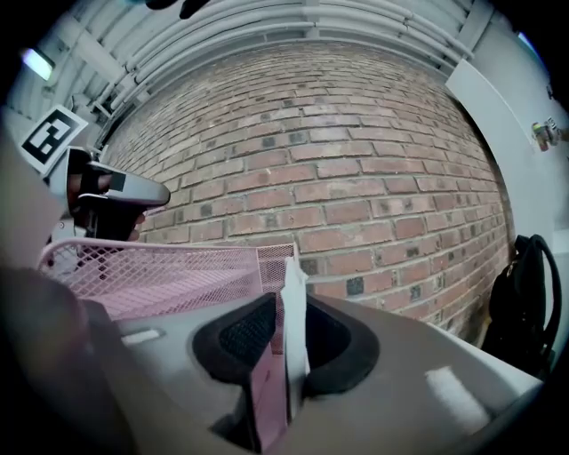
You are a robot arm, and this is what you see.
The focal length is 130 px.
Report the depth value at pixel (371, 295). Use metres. 0.269 m
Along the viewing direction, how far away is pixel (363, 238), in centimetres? 29.1 cm
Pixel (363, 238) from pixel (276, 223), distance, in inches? 8.2 in
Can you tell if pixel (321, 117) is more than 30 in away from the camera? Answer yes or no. no
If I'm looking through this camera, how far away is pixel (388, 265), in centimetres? 27.4 cm
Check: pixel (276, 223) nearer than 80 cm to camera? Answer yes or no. yes
